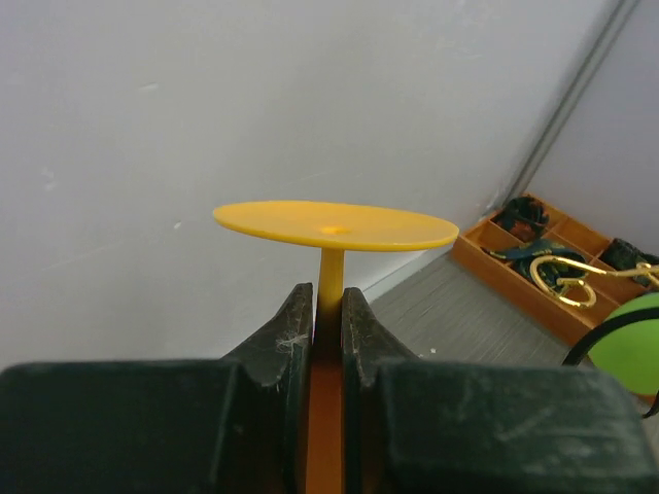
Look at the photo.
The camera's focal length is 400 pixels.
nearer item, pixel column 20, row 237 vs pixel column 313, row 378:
Pixel column 313, row 378
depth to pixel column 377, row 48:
323 millimeters
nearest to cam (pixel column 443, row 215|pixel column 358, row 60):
Pixel column 358, row 60
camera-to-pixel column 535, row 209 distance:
691 millimeters
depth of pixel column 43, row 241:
227 millimeters
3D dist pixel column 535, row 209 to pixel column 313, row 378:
688 millimeters
